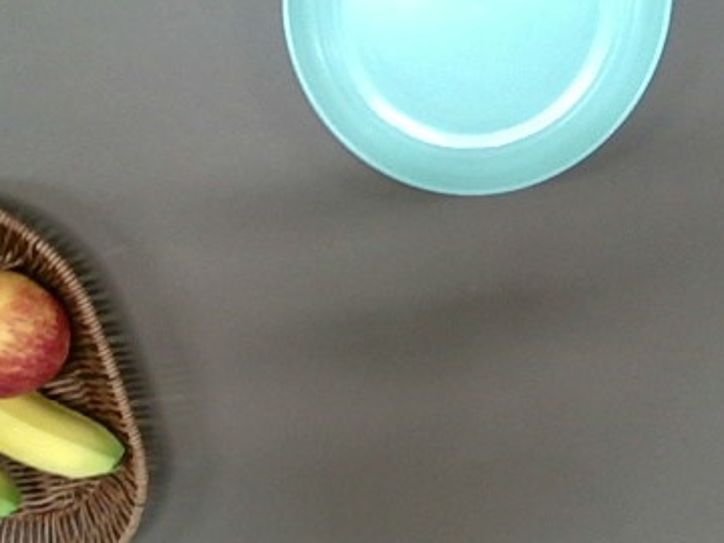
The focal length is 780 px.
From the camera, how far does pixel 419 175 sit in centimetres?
42.9

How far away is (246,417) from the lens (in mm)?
512

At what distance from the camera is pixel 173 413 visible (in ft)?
1.696

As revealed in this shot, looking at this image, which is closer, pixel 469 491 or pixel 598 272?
pixel 598 272

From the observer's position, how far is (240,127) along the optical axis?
1.491 feet

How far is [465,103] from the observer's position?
43.2 centimetres

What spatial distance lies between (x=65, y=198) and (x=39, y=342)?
0.092 meters

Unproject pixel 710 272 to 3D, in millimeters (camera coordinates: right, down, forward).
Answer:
(205, 1, 453)

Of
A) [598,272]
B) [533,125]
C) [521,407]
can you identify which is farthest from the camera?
[521,407]

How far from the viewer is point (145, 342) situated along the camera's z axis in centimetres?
50.3

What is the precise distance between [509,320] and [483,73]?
0.148m

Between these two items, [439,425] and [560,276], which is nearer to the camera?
[560,276]

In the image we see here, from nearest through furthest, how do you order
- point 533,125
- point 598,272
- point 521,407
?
point 533,125
point 598,272
point 521,407

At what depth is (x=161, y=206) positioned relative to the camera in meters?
0.474

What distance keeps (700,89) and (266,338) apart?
0.293 m

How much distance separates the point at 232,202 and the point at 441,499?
0.782ft

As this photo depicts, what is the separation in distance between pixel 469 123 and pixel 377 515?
0.881 feet

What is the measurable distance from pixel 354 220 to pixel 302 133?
0.193 ft

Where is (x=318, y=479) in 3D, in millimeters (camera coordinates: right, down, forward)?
(-29, 139, 521)

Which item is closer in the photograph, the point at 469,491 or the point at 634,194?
the point at 634,194

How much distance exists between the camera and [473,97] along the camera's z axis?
1.413 feet

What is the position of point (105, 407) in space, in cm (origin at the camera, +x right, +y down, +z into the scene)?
(-16.4, 8.7, 49.9)

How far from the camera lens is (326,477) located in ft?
1.706
